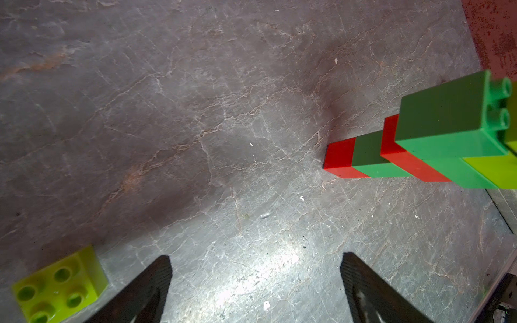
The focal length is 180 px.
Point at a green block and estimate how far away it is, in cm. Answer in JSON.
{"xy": [453, 117], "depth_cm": 9.4}
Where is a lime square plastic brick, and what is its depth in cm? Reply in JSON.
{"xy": [65, 286], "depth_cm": 11.0}
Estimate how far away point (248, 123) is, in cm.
18.9
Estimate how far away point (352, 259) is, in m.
0.087
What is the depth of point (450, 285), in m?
0.285
